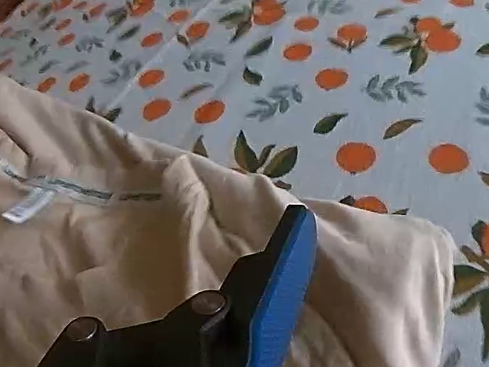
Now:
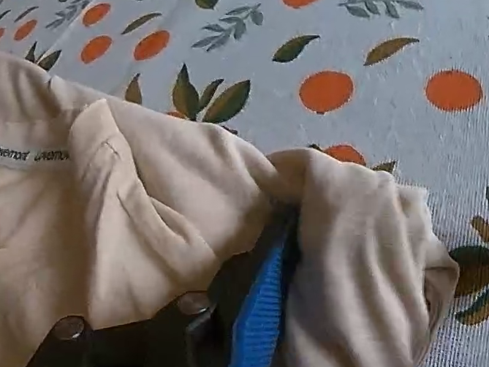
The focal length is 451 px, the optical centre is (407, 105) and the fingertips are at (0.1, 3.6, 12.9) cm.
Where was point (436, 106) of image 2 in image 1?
[436, 170]
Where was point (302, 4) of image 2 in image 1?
[332, 87]
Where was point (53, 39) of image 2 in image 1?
[112, 96]
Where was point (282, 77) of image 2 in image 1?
[322, 145]
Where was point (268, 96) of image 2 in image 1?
[312, 159]
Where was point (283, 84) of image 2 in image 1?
[323, 150]
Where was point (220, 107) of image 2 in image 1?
[275, 165]
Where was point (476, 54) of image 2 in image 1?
[465, 131]
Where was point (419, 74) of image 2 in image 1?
[424, 146]
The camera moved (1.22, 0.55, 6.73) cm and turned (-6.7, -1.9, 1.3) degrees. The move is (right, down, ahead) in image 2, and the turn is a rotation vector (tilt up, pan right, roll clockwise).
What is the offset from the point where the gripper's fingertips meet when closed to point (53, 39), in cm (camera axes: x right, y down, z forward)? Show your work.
In image 1: (112, 96)
Lens distortion: too large to triangulate
Depth by eye ≈ 20.3 cm
Right of the camera ≈ -20.9 cm
Down from the camera ≈ -3.9 cm
Offset = (right, down, depth) - fingertips = (-20.9, -3.9, 20.3) - (0.1, 3.6, 12.9) = (-21.0, -7.5, 7.4) cm
Is that point where the fingertips would close? no
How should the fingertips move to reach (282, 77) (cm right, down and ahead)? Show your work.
In image 1: (322, 145)
Lens distortion: small
With the camera's turn undone = (322, 145) rotated by (6.7, 1.9, -1.3) degrees = (338, 94)
Shift in x = 338 - 282 = 56 px
Pixels from centre = 338 - 407 = -69 px
Depth = (focal length × move right - pixels from centre × move ahead) / shift = (451 × 1.22 - (-69) × 6.73) / 56 = (550.22 - (-464.37)) / 56 = 1014.59 / 56 = 18.1 cm
Right of the camera ≈ -5.2 cm
Down from the camera ≈ -1.1 cm
Offset = (right, down, depth) - fingertips = (-5.2, -1.1, 18.1) - (0.1, 3.6, 12.9) = (-5.3, -4.7, 5.2) cm
Is that point where the fingertips would close? no
